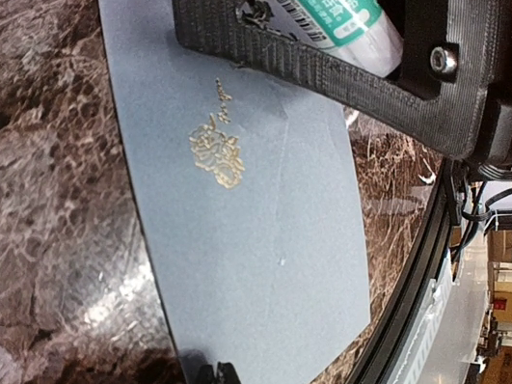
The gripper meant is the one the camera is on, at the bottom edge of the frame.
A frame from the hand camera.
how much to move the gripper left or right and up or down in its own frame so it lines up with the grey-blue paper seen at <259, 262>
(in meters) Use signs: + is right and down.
0.014, -0.023

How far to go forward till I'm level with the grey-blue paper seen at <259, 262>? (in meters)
0.030

